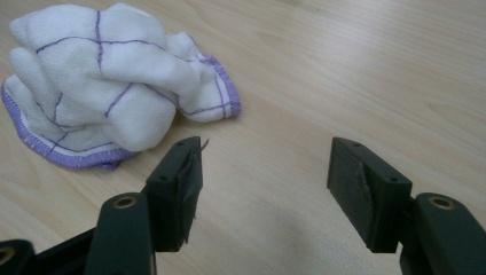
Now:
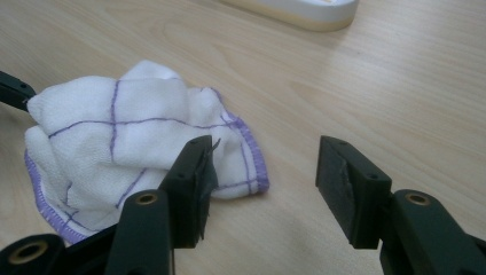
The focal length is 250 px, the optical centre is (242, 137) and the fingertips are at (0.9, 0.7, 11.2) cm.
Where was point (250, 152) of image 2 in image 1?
[224, 84]
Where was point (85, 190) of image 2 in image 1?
[76, 99]
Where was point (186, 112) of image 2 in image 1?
[165, 43]
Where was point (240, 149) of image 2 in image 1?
[214, 81]
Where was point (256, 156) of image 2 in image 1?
[228, 87]
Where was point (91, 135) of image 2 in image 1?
[79, 48]
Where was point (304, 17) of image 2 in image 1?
out of view
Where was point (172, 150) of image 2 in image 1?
[154, 67]
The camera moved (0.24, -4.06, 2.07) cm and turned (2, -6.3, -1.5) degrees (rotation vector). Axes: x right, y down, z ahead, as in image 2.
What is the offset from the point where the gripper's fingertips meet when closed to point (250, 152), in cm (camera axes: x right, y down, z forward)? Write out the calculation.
In image 1: (224, 84)
Lens distortion: small
With the camera's turn undone = (224, 84) rotated by (-2, 6.3, 1.5) degrees = (253, 93)
Disparity in y = 93 - 152 = -59 px
Pixels from centre = 93 - 137 = -44 px
Depth = (focal length * move down - pixels from centre * move ahead) / disparity = (250 * (-4.06) - (-44) * 2.07) / (-59) = (-1015 - (-91.08)) / (-59) = -923.92 / (-59) = 15.7 cm
Right of the camera = (x - centre x) * depth / focal length = (250 - 242) * 15.7 / 250 = 0.5 cm
Down from the camera = (y - centre y) * depth / focal length = (152 - 137) * 15.7 / 250 = 0.9 cm
Offset = (right, down, depth) - fingertips = (0.5, 0.9, 15.7) - (0.9, 0.7, 11.2) = (-0.4, 0.2, 4.5) cm
Between the fingers? no
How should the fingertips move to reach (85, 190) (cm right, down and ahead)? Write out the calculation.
In image 1: (76, 99)
Lens distortion: small
With the camera's turn undone = (76, 99) rotated by (-2, 6.3, 1.5) degrees = (115, 106)
Disparity in y = 106 - 190 = -84 px
Pixels from centre = 106 - 137 = -31 px
Depth = (focal length * move down - pixels from centre * move ahead) / disparity = (250 * (-4.06) - (-31) * 2.07) / (-84) = (-1015 - (-64.17)) / (-84) = -950.83 / (-84) = 11.3 cm
Right of the camera = (x - centre x) * depth / focal length = (85 - 242) * 11.3 / 250 = -7.1 cm
Down from the camera = (y - centre y) * depth / focal length = (190 - 137) * 11.3 / 250 = 2.4 cm
Offset = (right, down, depth) - fingertips = (-7.1, 2.4, 11.3) - (0.9, 0.7, 11.2) = (-8.0, 1.7, 0.1) cm
Between the fingers? no
